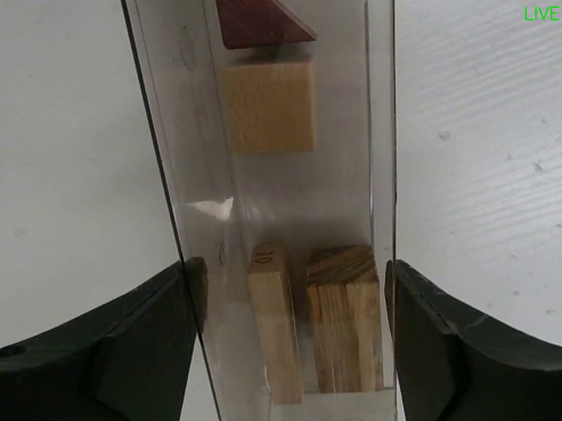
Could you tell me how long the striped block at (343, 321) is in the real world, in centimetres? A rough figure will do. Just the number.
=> 6
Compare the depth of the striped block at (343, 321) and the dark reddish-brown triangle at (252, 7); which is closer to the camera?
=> dark reddish-brown triangle
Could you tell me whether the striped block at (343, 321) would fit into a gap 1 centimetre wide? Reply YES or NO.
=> NO
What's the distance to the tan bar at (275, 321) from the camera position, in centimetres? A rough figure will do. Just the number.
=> 17
